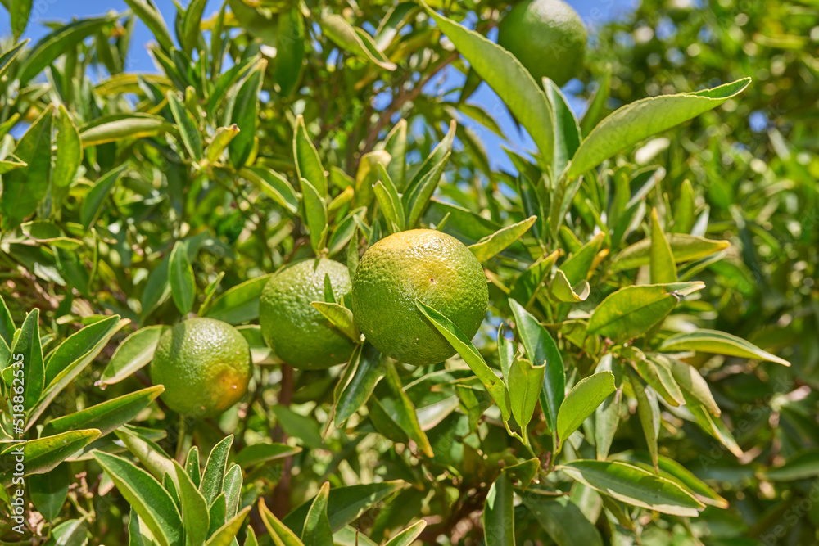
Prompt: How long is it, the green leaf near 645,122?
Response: It measures roughly 9.5 cm.

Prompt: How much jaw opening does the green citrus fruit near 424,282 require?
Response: Approximately 6.0 cm.

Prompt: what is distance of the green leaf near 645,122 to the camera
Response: Around 40.4 cm.

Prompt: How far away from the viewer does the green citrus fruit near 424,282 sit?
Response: I'd estimate 35.7 cm.

